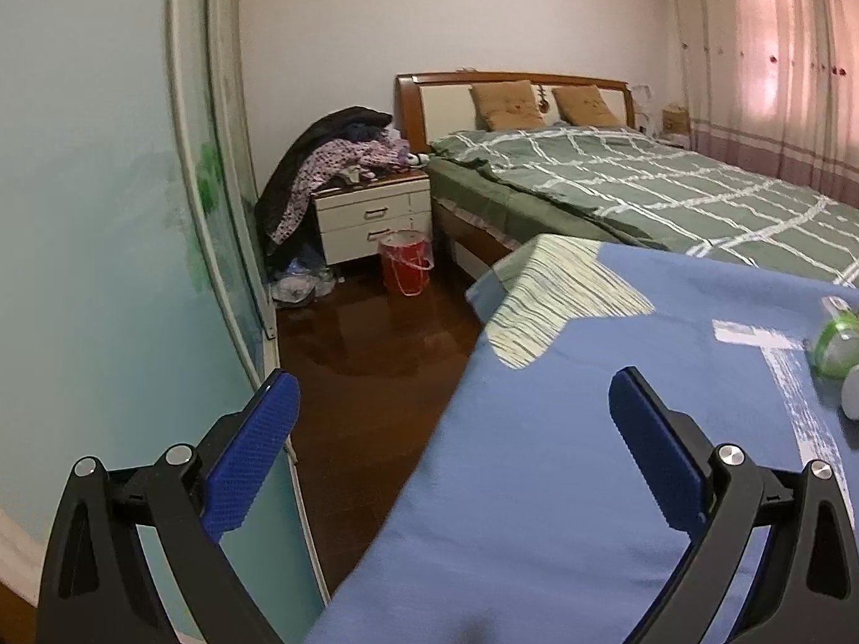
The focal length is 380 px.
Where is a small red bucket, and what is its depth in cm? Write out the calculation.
Pixel: (406, 250)
Edge pixels: (401, 230), (414, 295)
Span in pixels = √((414 − 401)² + (295 − 230)²) = 66 px
Actual span ≈ 32.8 cm
Distance = focal length × actual span ÷ span in pixels = 380 × 32.8 ÷ 66 = 188.8 cm
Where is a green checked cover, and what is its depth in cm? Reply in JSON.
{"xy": [655, 194], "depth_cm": 126.3}
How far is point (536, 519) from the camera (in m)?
0.151
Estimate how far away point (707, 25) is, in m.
2.213
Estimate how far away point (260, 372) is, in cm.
115.8
